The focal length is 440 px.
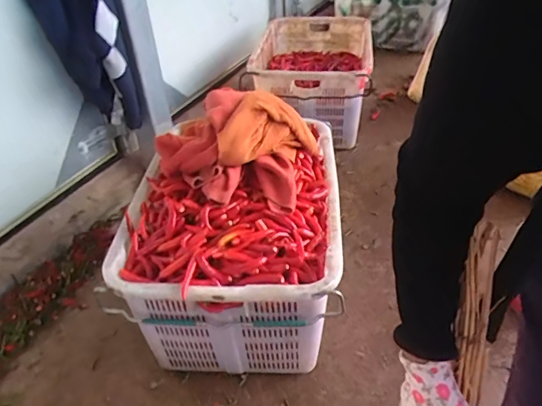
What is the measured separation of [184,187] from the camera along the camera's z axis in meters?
1.038

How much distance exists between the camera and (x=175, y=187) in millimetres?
1049

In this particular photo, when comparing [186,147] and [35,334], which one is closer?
[186,147]

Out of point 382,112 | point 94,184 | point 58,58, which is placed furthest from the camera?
point 382,112

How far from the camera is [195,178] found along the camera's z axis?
1040mm

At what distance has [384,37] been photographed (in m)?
2.721

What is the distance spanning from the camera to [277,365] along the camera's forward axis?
1.040 m

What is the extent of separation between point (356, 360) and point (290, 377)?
0.173 meters

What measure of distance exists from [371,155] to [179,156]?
3.342ft

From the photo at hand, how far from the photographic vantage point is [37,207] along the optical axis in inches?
53.50

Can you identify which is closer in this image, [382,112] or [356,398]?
[356,398]

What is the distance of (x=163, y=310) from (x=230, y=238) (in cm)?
19.7

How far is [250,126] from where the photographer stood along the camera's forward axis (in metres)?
1.002

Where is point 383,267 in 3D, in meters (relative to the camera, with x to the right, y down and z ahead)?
(0.339, 0.192, 1.329)

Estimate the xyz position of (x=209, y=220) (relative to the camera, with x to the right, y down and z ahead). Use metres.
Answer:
(-0.131, 0.037, 0.940)

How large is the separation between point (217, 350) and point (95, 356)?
0.365m

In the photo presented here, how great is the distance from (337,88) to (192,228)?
1.003m

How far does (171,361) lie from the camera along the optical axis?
3.421 feet

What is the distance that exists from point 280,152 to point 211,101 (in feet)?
0.679

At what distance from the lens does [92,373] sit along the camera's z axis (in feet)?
3.629

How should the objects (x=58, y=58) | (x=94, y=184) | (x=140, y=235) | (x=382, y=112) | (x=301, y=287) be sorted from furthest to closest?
(x=382, y=112)
(x=94, y=184)
(x=58, y=58)
(x=140, y=235)
(x=301, y=287)

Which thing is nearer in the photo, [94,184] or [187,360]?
[187,360]

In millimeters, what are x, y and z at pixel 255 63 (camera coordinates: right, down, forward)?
(-65, -566, 1796)
